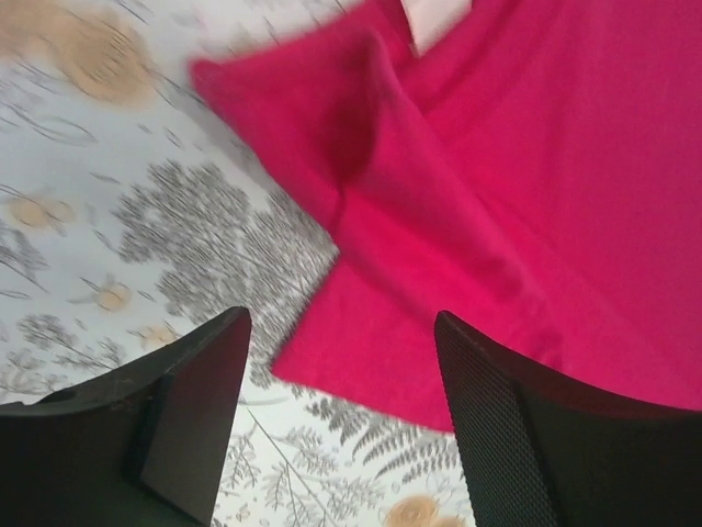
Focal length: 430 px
Report the depth value at the spot at (372, 66). Report lengths in m.

0.169 meters.

How far is the spot at (160, 502) located from the spot at (331, 198)? Report lengths in m.

0.134 meters.

For the spot at (197, 301) and the spot at (160, 502), which is farther from the camera?

The spot at (197, 301).

Who's closer to the camera, the spot at (222, 500) or the spot at (331, 198)?

The spot at (331, 198).

